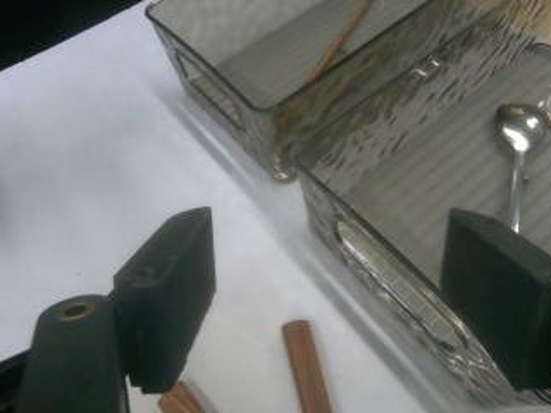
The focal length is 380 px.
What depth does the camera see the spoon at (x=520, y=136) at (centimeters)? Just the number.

25.7

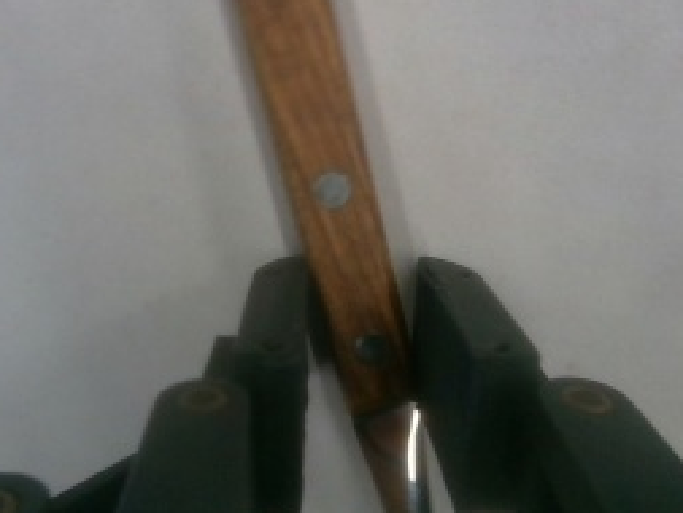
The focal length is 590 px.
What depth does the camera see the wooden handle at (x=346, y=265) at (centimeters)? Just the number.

8.5

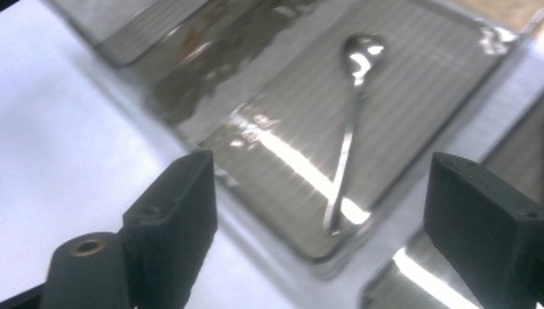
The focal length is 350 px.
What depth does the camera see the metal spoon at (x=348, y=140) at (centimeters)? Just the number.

26.5

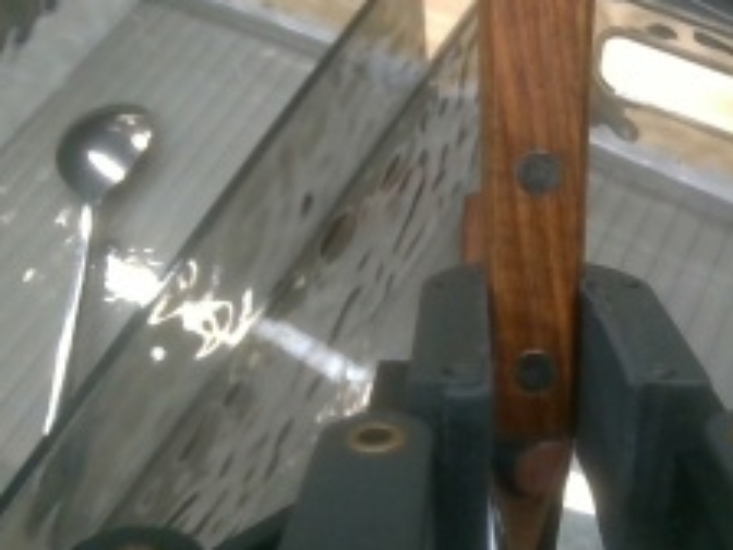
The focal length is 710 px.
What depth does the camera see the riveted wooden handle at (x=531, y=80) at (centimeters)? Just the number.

7.5

